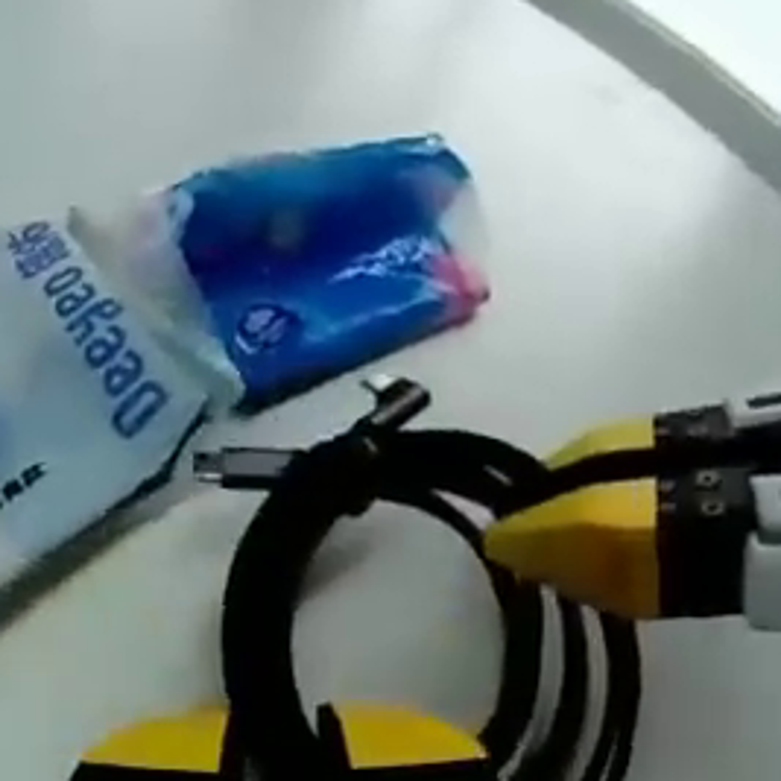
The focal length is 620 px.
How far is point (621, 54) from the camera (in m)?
1.742
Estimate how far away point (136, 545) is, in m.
0.151
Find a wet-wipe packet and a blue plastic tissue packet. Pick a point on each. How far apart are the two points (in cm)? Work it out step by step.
Wet-wipe packet: pixel (95, 408), depth ≈ 15.9 cm
Blue plastic tissue packet: pixel (323, 261), depth ≈ 21.7 cm
Difference across the image ≈ 8.1 cm
Depth difference = 21.7 - 15.9 = 5.8 cm
Total distance = √(difference across the image² + depth difference²) = √(8.1² + 5.8²) = 10.0 cm
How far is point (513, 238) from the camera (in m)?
0.311
